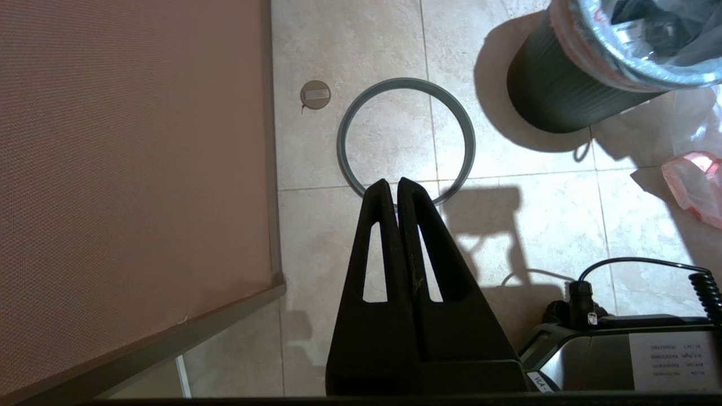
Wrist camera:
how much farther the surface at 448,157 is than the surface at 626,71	27 cm
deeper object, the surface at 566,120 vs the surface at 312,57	The surface at 312,57
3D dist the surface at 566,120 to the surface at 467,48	24 cm
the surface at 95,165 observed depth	25 cm
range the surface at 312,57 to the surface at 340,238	36 cm
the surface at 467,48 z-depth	74 cm
